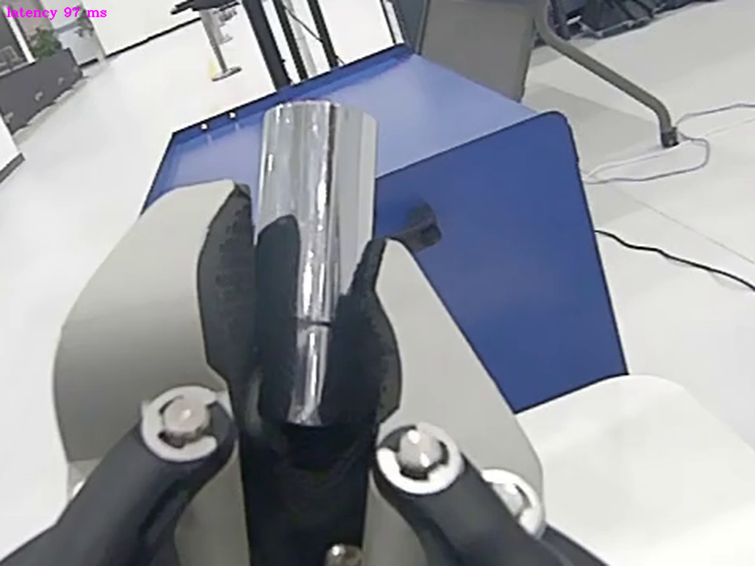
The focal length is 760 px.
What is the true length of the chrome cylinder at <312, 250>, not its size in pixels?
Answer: Probably 5.2 centimetres.
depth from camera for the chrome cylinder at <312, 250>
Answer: The camera is 12.0 centimetres from the chrome cylinder at <312, 250>.
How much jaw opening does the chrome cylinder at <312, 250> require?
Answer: I'd estimate 1.6 centimetres.
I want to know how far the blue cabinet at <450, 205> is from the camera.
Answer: 64.1 centimetres.
